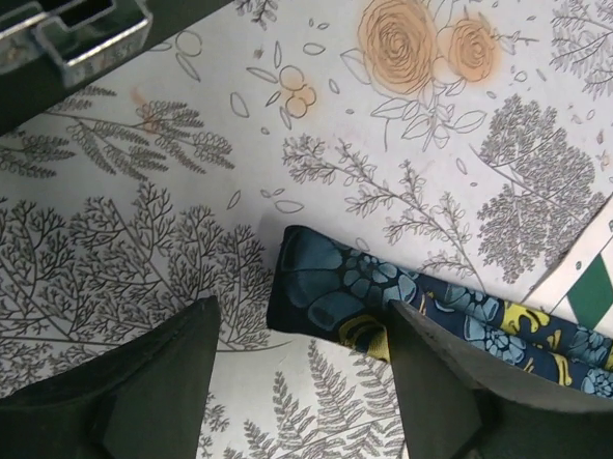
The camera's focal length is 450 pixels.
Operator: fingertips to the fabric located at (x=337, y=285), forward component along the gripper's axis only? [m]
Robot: roughly 0.009 m
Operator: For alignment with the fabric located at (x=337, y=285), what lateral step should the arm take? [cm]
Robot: 1.3 cm right
